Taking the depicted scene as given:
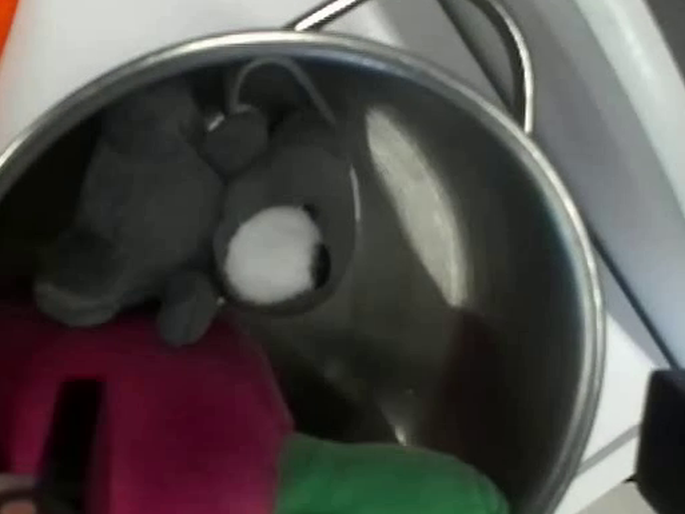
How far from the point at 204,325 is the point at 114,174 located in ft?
0.113

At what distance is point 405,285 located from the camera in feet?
0.741

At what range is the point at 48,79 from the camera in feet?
0.685

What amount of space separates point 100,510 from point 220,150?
8.6 centimetres

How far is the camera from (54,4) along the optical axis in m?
0.205

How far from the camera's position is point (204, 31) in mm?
215

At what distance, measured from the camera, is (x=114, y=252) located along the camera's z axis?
0.615 feet

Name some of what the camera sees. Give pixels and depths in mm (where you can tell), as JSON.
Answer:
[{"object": "toy", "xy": [203, 442]}, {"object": "grey animal", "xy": [150, 207], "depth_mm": 188}, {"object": "white muzzle", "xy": [270, 254], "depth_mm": 200}]

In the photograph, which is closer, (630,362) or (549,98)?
(549,98)

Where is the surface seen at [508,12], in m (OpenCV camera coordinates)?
(0.030, -0.046, 0.194)

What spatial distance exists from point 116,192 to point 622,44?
94 mm

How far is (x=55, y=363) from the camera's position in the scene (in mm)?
180

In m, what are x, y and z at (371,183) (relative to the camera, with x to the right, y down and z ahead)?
(0.006, -0.016, 0.221)

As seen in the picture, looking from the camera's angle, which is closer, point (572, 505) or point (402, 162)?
point (402, 162)

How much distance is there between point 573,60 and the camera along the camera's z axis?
0.619 ft

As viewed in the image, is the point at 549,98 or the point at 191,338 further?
the point at 549,98

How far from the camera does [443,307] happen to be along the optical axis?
225 millimetres

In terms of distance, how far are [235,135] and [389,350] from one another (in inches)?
2.53
